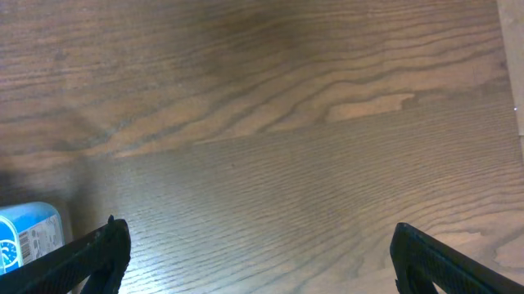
How far does the hand need to go straight ahead to be even with the barcode at (24, 236)?
(A) 8 mm (B) 77 mm (C) 17 mm (D) 36 mm
B

what sideways move puts the gripper in line with the barcode at (24, 236)?
(A) 175 mm to the right (B) 175 mm to the left
B

